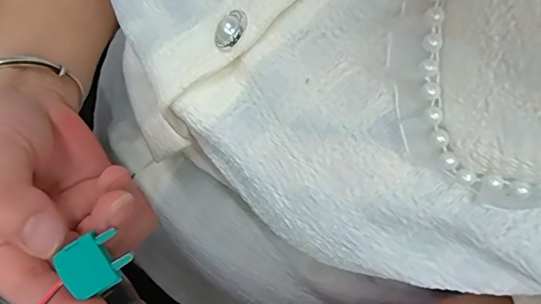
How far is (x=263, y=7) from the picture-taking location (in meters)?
0.19

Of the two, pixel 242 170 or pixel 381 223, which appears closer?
pixel 381 223

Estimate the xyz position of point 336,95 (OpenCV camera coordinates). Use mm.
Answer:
(24, -21, 186)

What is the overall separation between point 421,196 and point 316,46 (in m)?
0.07

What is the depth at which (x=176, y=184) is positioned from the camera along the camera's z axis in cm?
33.8

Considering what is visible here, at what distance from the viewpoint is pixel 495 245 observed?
0.569 feet

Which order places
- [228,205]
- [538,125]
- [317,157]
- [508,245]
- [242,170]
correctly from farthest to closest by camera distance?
1. [228,205]
2. [242,170]
3. [317,157]
4. [508,245]
5. [538,125]

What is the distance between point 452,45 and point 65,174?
0.18 m

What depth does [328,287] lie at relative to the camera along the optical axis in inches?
13.05

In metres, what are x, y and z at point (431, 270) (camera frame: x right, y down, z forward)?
(0.060, 0.045, 0.195)

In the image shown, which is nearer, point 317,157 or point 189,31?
point 317,157

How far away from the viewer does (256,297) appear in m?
0.34

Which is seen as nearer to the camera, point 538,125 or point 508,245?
point 538,125

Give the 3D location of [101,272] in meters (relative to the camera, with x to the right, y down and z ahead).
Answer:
(-0.061, 0.044, 0.169)

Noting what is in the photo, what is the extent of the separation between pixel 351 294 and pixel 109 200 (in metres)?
0.21

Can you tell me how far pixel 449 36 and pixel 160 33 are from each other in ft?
0.41

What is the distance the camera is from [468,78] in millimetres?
156

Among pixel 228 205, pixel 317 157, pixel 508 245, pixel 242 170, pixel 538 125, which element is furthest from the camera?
pixel 228 205

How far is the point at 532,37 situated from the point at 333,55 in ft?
0.22

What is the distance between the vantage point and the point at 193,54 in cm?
20.9

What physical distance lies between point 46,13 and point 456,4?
223 millimetres

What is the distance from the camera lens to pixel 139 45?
228 millimetres

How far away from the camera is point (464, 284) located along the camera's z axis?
0.642 ft
